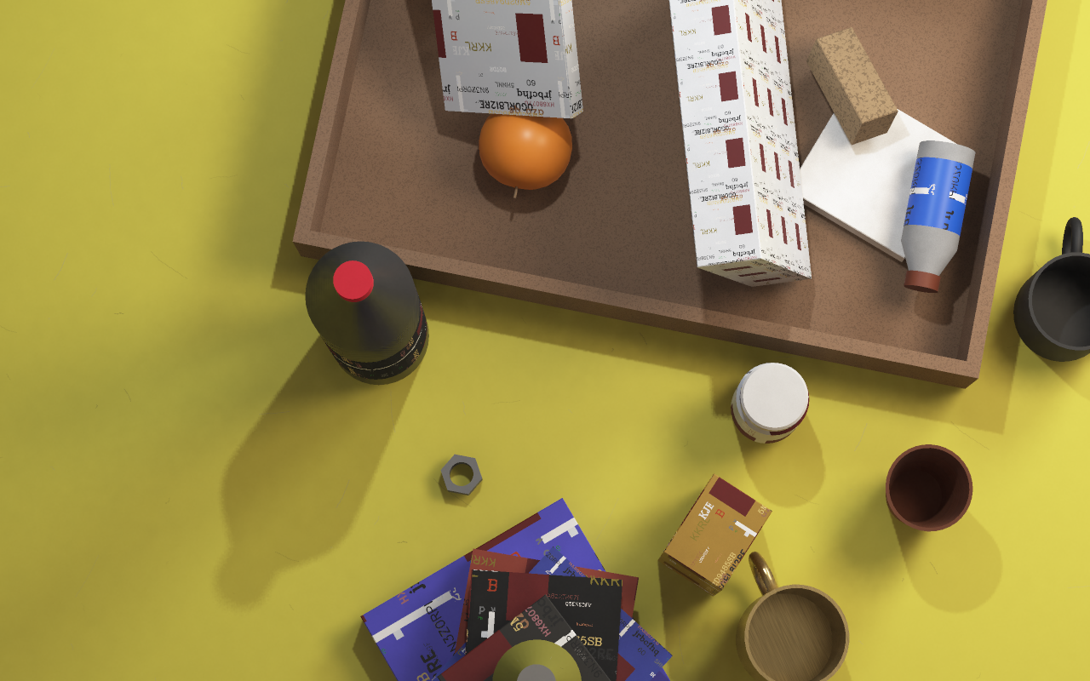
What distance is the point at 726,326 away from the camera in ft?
7.474

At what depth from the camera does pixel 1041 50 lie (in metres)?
2.387

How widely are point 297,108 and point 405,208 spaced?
0.134m

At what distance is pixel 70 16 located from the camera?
2395mm

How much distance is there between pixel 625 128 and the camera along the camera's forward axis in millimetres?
2375

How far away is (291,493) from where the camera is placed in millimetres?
2335

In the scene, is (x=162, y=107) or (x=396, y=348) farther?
(x=162, y=107)

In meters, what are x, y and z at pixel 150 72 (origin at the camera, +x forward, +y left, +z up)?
(2.388, 0.355, 0.241)

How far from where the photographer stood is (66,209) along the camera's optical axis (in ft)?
7.778

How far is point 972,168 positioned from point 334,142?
22.37 inches

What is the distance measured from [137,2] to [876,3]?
2.184 ft

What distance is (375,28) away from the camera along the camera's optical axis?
238.9 centimetres

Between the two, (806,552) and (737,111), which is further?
(806,552)

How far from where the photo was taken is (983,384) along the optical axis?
234.6cm

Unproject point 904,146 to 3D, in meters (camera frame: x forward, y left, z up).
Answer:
(2.350, -0.318, 0.171)

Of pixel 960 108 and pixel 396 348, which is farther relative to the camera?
pixel 960 108

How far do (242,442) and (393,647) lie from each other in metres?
0.230
